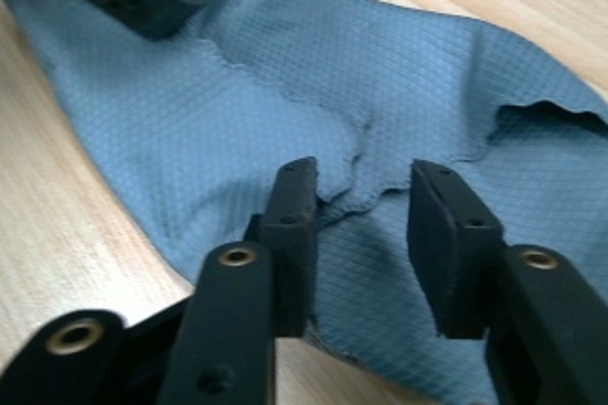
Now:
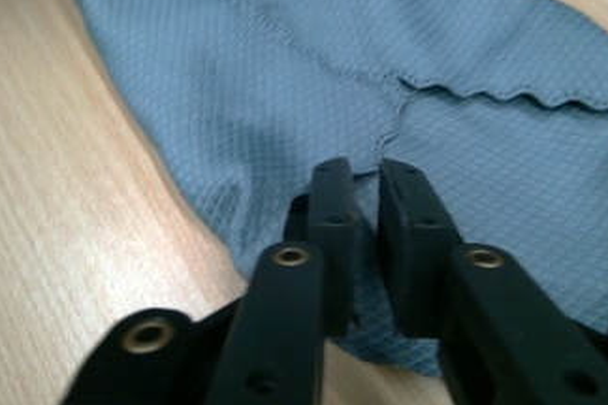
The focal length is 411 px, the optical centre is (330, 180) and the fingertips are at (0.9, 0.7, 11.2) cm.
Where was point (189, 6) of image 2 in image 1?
[155, 65]
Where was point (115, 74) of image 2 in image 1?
[80, 132]
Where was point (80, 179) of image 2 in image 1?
[52, 246]
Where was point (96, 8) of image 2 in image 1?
[66, 78]
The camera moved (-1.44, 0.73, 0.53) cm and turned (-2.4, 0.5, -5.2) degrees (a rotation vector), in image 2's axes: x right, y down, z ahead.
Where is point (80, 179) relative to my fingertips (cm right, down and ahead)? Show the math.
In image 1: (52, 246)
Lens distortion: small
Corrected for the turn = (52, 246) rotated by (2.4, -0.5, 5.2) degrees = (44, 203)
Parallax in x = 44 - 80 = -36 px
Pixels from centre = 44 - 330 = -286 px
Depth = (focal length × move right - pixels from centre × move ahead) / parallax = (411 × (-1.44) - (-286) × 0.53) / (-36) = (-591.84 - (-151.58)) / (-36) = -440.26 / (-36) = 12.2 cm
Right of the camera = (x - centre x) × depth / focal length = (80 - 330) × 12.2 / 411 = -7.4 cm
Down from the camera = (y - centre y) × depth / focal length = (179 - 180) × 12.2 / 411 = 0.0 cm
From the fingertips = (right, down, depth) - fingertips = (-7.4, 0.0, 12.2) - (0.9, 0.7, 11.2) = (-8.3, -0.7, 1.0) cm
Between the fingers? no
